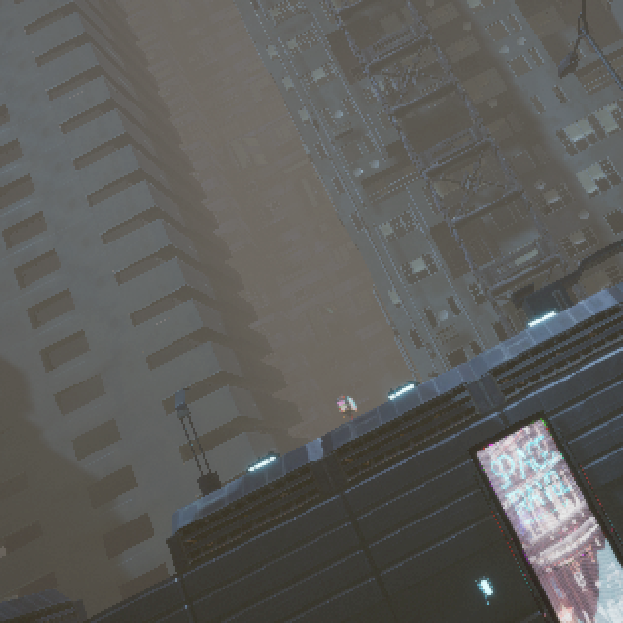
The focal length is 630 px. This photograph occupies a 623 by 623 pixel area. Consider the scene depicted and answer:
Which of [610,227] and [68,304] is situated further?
[68,304]

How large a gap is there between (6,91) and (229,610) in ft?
136

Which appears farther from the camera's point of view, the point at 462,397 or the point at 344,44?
the point at 344,44

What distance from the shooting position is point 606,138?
35242mm

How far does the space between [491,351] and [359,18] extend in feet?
91.9

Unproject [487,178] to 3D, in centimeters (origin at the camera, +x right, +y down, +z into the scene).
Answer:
(1042, -779, 3556)

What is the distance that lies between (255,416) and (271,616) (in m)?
19.8

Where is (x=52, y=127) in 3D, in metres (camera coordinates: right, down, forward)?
(-16.86, -12.51, 47.29)

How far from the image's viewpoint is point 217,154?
270ft

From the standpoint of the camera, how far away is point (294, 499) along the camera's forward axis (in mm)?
22156

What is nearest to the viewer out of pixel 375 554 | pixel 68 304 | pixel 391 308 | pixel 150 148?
pixel 375 554

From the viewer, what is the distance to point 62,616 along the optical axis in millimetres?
26712

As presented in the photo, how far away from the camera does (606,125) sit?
3553 cm

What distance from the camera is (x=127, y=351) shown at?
4152 cm

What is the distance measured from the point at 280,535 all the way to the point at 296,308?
53314 mm

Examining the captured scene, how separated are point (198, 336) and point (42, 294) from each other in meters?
10.5

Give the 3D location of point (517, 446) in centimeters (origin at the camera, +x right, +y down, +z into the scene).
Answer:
(680, 445, 1978)

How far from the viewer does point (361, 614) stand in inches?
800

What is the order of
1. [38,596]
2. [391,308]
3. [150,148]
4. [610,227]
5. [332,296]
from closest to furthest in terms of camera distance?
[38,596]
[610,227]
[391,308]
[150,148]
[332,296]

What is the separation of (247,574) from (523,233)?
2277cm

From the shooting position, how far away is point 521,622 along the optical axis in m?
18.6

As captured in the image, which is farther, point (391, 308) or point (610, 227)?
point (391, 308)

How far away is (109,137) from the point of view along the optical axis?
150ft
